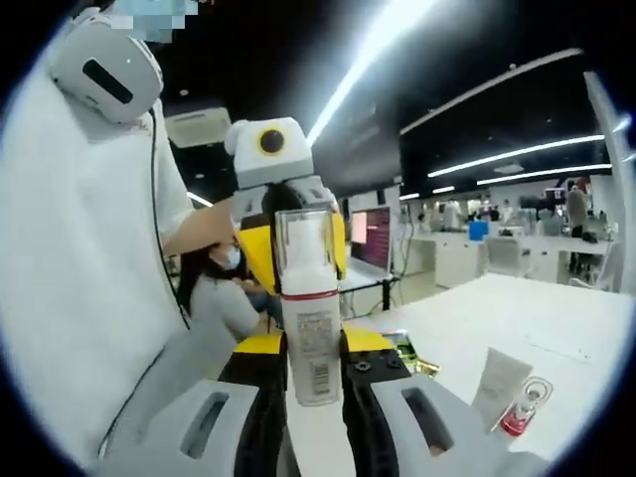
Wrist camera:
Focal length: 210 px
(1) Give your best guess for how wide the white squeeze tube at 308,275 is. Use cm.
Solution: 2.7
